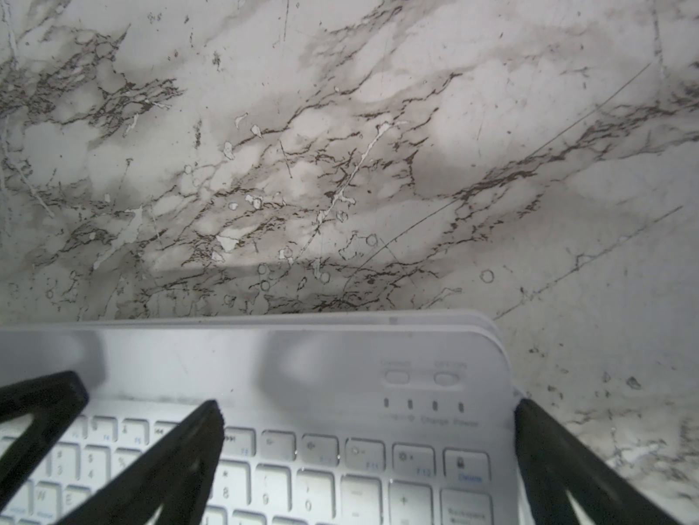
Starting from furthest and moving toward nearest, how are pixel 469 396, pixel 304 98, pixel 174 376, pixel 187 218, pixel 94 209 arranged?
pixel 94 209 → pixel 187 218 → pixel 304 98 → pixel 174 376 → pixel 469 396

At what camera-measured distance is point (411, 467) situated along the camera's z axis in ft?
0.31

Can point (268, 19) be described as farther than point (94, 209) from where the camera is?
No

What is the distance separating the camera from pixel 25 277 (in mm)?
215

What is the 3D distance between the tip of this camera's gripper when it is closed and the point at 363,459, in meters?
0.01

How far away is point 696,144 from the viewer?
0.351 feet

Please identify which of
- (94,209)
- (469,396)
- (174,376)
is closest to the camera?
(469,396)

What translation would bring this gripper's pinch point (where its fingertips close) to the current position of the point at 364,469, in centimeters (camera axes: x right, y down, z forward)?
(-0.1, 1.6, 0.3)

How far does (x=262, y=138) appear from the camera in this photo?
0.16 m

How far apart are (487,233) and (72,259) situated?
0.835ft

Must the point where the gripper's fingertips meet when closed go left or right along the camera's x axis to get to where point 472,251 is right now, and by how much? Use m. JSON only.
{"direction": "right", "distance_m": 0.050}

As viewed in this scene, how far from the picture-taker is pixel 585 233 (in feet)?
0.39

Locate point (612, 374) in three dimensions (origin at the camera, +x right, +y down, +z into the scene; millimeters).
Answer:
(108, 43, 114)

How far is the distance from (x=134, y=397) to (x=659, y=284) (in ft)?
0.72

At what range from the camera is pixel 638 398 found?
0.11 m

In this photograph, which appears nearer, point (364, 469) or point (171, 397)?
point (364, 469)

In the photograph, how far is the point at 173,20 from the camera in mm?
184

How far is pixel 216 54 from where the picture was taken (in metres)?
0.17

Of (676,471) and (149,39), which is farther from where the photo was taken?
(149,39)

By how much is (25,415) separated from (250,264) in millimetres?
97

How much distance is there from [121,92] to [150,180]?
0.199 ft

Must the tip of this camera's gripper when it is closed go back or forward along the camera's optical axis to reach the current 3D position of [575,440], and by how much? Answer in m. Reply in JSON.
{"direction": "back", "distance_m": 0.025}

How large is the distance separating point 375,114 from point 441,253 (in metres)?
0.07

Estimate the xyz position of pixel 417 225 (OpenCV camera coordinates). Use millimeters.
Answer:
(33, -17, 139)

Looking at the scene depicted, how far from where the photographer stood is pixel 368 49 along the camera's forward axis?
14.7cm

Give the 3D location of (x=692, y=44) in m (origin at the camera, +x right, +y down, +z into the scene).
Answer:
(0.139, -0.082, 0.108)

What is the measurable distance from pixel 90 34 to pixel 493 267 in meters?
0.29
